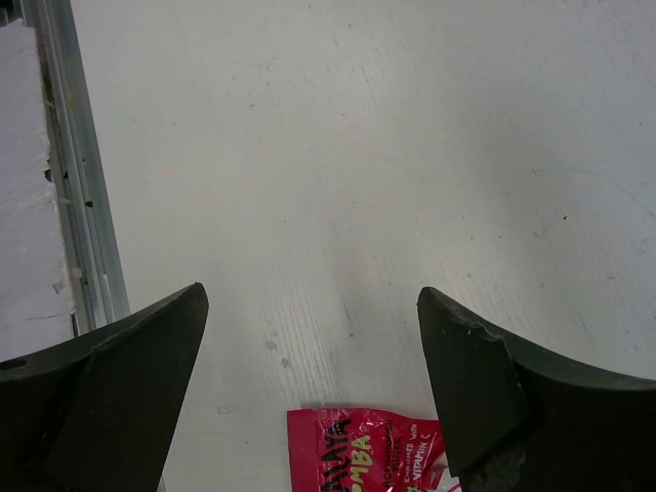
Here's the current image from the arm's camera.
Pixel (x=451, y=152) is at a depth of 10 in.
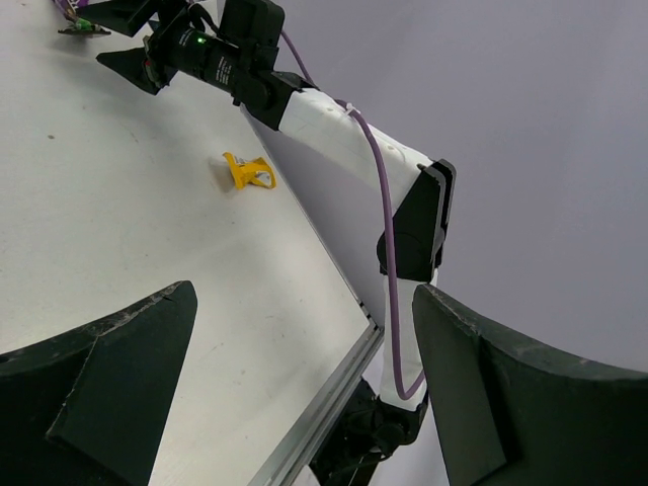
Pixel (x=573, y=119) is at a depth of 23 in.
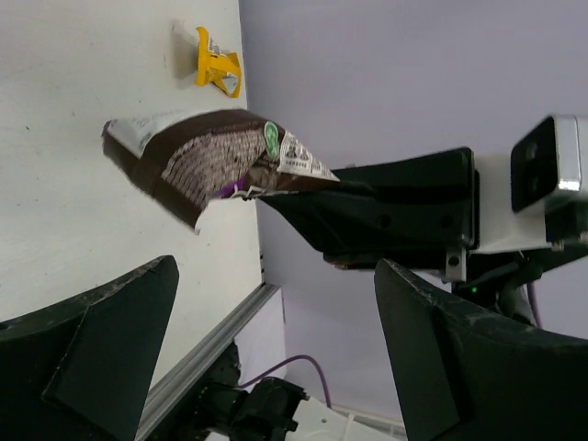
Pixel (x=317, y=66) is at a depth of 23 in.
